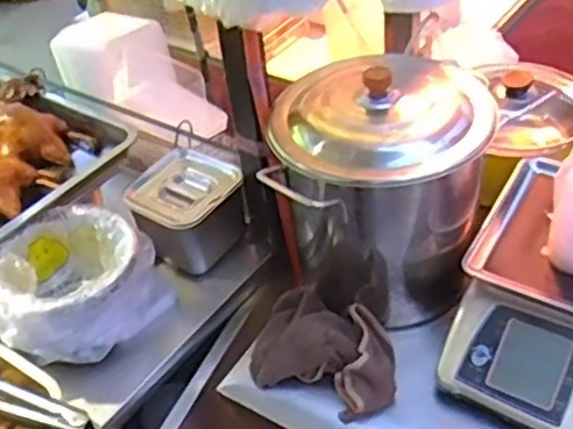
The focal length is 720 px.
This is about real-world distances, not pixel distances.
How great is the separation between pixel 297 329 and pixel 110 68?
556 mm

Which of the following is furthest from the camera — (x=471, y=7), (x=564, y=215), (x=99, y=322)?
(x=471, y=7)

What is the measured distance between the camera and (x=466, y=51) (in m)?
1.168

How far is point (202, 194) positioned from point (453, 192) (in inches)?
13.87

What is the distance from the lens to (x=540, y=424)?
79.3 centimetres

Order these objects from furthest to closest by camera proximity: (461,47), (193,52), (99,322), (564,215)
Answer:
(193,52)
(461,47)
(99,322)
(564,215)

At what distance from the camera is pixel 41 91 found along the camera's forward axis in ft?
3.846

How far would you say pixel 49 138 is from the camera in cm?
107.0

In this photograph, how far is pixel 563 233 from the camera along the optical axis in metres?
0.803

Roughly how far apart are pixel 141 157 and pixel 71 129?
0.383 ft

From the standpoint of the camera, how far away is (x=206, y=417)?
1.393m

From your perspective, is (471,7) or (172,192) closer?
(172,192)

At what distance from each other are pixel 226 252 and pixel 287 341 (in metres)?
0.239

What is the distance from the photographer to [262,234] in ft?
3.475

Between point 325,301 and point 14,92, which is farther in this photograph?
point 14,92

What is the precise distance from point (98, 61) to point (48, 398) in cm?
58.4

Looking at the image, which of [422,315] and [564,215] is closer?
[564,215]

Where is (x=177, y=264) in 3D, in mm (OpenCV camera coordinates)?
(-155, 71, 1028)

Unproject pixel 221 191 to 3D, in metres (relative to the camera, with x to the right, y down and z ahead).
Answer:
(-0.089, -0.032, 0.993)

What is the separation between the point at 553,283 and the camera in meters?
0.825

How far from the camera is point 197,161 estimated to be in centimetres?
105.0

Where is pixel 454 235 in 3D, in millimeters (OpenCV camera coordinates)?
(209, 26, 896)

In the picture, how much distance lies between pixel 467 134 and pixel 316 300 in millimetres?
299
